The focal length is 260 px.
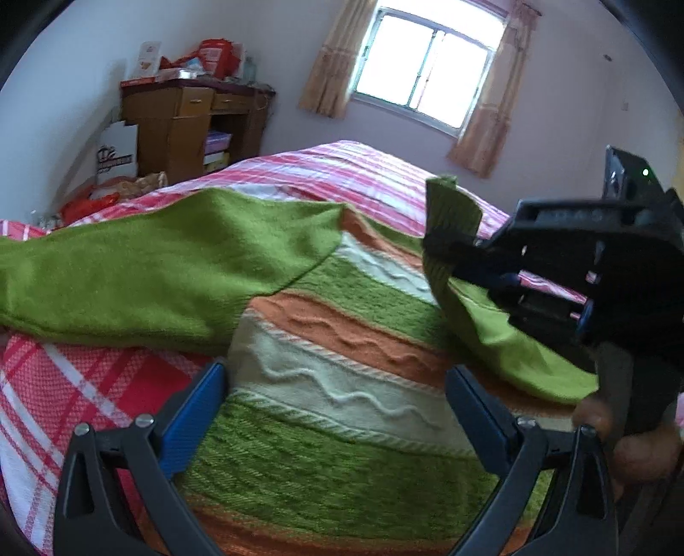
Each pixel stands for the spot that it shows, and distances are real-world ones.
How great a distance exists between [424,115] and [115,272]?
2200 millimetres

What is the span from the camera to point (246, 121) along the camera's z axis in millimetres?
1538

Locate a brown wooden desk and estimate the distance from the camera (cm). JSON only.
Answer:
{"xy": [187, 124], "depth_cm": 102.5}

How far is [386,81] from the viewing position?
1557 millimetres

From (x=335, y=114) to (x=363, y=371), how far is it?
6.754 feet

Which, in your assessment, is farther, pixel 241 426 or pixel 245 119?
pixel 245 119

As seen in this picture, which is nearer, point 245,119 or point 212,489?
point 212,489

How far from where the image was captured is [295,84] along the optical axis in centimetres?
161.1

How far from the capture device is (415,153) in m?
1.787

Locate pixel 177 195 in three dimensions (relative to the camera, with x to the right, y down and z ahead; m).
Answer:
(-0.163, -0.099, 0.224)

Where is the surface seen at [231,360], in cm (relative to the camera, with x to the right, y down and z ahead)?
(-4.5, 3.1, 10.6)

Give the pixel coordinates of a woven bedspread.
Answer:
(64, 385)

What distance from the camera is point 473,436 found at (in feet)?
0.253

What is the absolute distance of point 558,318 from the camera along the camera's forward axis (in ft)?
0.363

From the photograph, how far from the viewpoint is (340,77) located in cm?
146.3

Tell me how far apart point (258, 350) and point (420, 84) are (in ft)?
7.457

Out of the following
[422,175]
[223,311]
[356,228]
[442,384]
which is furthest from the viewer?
[422,175]

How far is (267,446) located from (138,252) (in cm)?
14.2

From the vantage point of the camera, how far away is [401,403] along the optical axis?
4.70 inches
